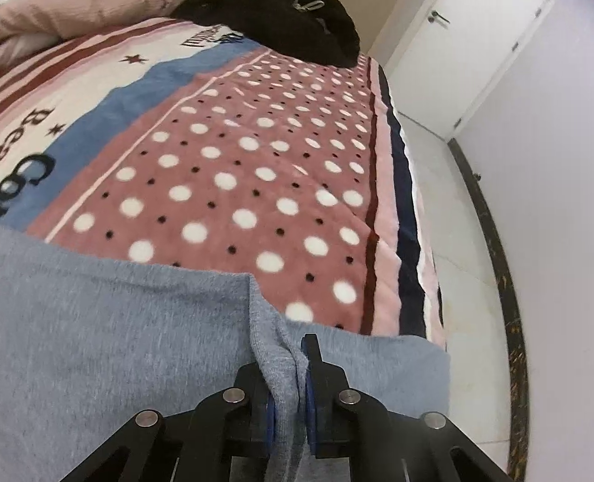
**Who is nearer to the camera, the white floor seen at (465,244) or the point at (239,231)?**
point at (239,231)

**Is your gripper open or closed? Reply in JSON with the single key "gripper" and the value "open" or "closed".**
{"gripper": "closed"}

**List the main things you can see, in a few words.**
grey-blue cloth, polka-dot bedding, black fabric item, door, floor, wall

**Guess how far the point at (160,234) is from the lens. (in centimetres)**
18.4

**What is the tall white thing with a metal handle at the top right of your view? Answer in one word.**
door

